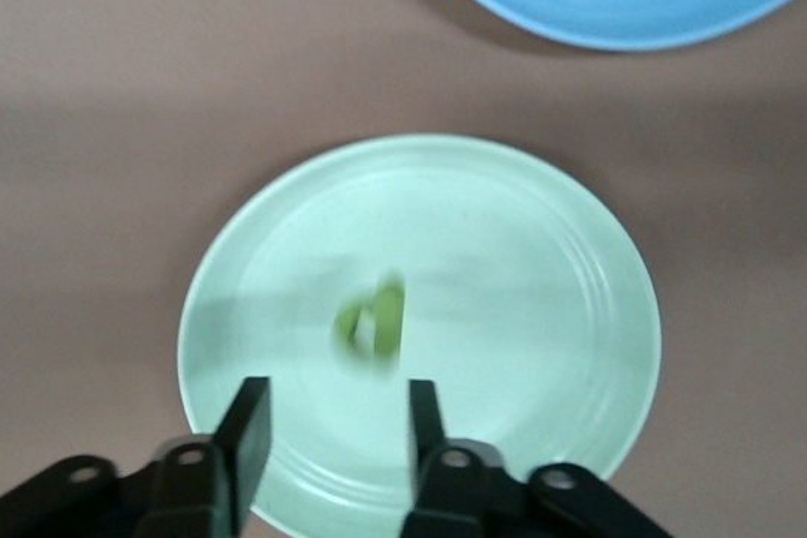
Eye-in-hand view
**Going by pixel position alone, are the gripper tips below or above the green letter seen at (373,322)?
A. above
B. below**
B

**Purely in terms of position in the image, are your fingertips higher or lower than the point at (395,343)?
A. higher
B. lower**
B

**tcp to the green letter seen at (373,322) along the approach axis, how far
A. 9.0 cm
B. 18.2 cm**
A

